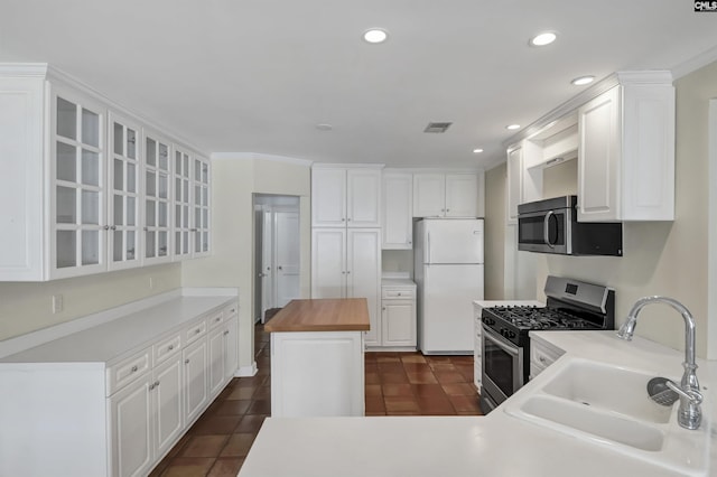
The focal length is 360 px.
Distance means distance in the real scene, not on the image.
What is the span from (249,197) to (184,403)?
2.06 meters

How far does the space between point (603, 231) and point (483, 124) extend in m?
1.19

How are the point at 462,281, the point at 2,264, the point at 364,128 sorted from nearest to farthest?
the point at 2,264
the point at 364,128
the point at 462,281

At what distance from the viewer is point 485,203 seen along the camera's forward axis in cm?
477

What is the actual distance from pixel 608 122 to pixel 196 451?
3415 millimetres

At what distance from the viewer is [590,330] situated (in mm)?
2361

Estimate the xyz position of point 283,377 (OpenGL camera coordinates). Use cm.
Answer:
(-50, -93, -238)

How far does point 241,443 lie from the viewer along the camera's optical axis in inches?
104

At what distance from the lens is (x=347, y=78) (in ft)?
6.62

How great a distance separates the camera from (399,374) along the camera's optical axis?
3922 millimetres

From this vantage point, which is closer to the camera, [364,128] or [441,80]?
[441,80]

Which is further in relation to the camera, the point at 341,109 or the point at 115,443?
the point at 341,109

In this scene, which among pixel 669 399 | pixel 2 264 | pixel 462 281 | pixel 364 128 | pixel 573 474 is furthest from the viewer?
pixel 462 281

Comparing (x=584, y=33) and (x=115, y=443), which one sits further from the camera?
(x=115, y=443)

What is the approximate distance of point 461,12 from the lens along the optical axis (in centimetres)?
142

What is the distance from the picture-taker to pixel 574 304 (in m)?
2.71

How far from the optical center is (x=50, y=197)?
1857 mm

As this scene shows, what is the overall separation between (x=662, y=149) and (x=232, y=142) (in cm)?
324

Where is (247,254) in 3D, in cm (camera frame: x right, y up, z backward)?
(-121, -18, -387)

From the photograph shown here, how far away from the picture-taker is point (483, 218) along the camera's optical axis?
15.3 feet

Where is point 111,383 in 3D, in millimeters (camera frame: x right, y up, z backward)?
(-1288, -756, -1863)

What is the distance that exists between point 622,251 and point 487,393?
148 centimetres

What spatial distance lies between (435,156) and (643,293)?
2.42 m
